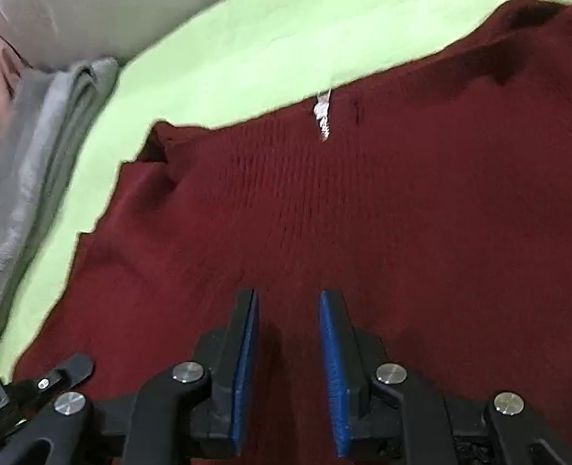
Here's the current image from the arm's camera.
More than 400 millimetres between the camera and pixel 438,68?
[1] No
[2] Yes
[1]
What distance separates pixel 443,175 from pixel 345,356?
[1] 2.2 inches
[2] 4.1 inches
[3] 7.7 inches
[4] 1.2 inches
[2]
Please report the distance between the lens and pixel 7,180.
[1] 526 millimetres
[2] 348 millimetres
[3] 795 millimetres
[1]
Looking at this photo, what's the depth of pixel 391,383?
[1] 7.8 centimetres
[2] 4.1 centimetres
[1]
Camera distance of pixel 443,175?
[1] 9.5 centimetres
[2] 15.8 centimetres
[2]
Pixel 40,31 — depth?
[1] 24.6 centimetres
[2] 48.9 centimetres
[2]
